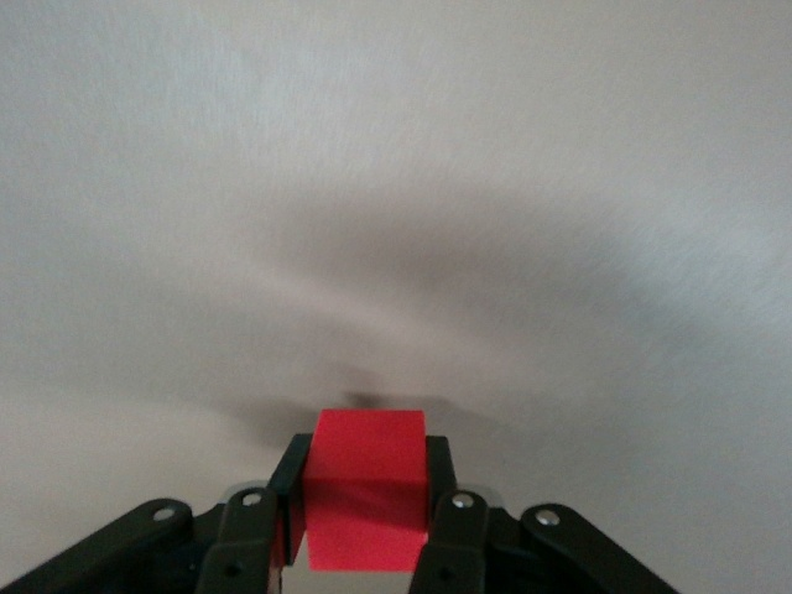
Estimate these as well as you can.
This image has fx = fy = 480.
Input: 0.7 inches: is the red block wider than that?
Output: yes
Input: If I'm looking through this camera, how far away is the red block? A rough figure will do.
Output: 5 inches
